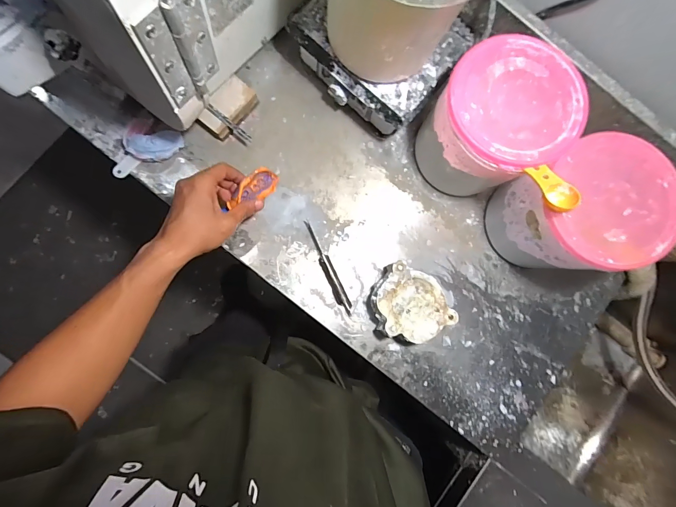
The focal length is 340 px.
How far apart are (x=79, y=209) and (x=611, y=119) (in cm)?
162.6

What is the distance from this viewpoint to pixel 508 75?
0.38 meters

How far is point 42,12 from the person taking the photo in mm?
323

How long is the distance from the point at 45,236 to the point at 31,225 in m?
0.06

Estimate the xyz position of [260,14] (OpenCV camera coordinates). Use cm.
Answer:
(-10.2, -31.2, 43.9)

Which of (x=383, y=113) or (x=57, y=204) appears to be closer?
(x=383, y=113)

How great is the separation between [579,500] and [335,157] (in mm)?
647

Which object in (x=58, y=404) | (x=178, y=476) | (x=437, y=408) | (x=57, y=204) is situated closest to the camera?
(x=178, y=476)

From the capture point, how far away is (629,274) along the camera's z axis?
1.785 feet

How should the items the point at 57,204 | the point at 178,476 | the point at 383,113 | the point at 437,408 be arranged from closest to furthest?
the point at 178,476 < the point at 383,113 < the point at 437,408 < the point at 57,204

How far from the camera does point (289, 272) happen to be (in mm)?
506

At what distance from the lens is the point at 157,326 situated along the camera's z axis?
130.9cm

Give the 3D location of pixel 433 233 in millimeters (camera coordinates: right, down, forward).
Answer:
(151, -31, 533)

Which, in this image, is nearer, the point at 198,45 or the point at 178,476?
the point at 178,476

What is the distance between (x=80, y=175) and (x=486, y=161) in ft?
4.84

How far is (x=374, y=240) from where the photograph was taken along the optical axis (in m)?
0.53

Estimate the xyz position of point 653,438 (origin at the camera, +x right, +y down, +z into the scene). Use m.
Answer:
(0.682, 0.401, 0.728)

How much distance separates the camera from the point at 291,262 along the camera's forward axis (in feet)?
1.67

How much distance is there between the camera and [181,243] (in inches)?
14.88

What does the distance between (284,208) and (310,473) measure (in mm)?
354

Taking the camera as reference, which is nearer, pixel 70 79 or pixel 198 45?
pixel 198 45

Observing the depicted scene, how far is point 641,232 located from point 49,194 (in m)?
1.70

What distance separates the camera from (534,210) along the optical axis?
0.40 m
